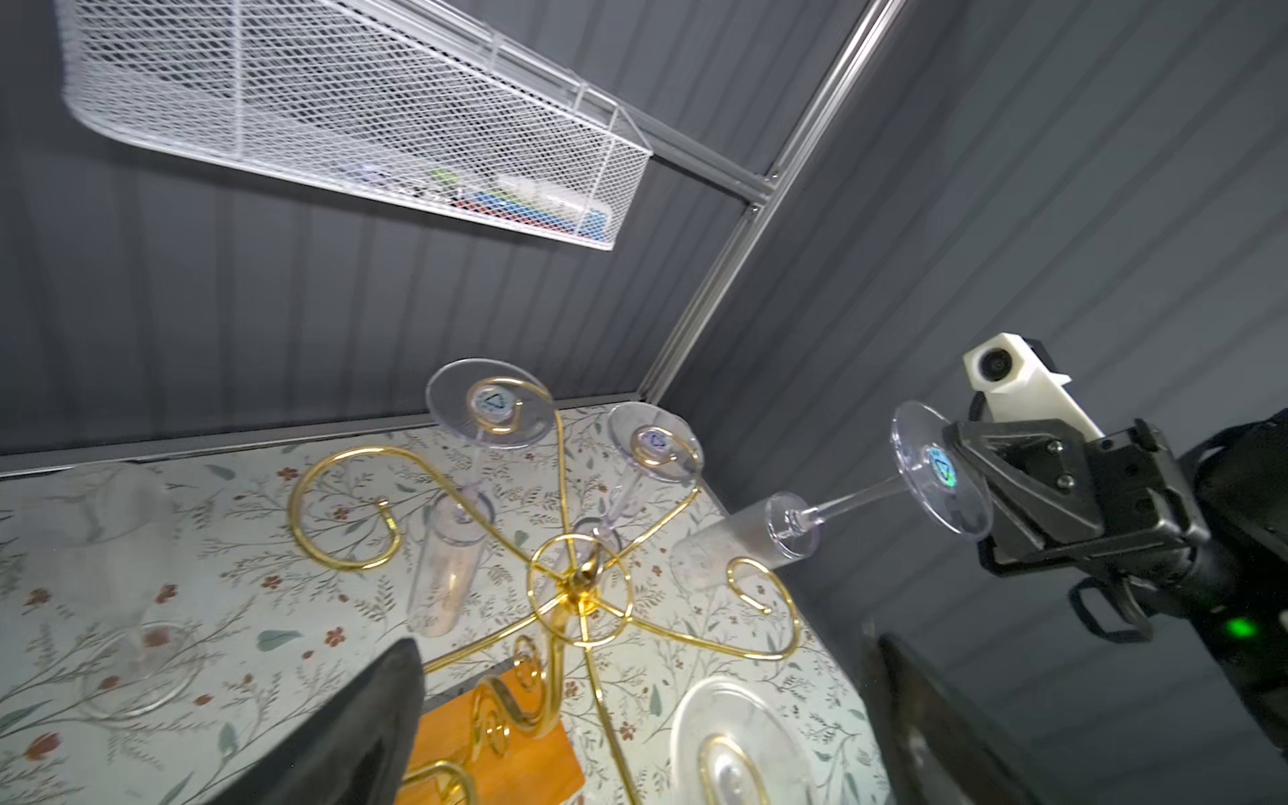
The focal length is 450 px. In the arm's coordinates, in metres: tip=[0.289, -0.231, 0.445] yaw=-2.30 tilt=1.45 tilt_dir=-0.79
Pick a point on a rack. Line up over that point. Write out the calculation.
Rack: at (378, 98)
Going straight down, the gripper lands: below the picture
Gap right in the picture ≈ -0.201 m
Gap up in the picture ≈ 0.330 m
Picture right, in the arm's axes = (cos(yaw), sin(yaw)) = (cos(-2.30), sin(-2.30)) = (-0.666, -0.746)
Picture up, in the arm's axes = (-sin(yaw), cos(yaw)) = (0.746, -0.666)
Move = gap right * picture right + gap up * picture up = -0.201 * (-0.666, -0.746) + 0.330 * (0.746, -0.666) = (0.380, -0.070) m
Goal = tip + move = (0.289, -0.231) + (0.380, -0.070) = (0.669, -0.301) m
Length of the move = sqrt(0.380^2 + (-0.070)^2) = 0.386 m
Lined up before the move (within 0.02 m)? 0.386 >= 0.02, so no
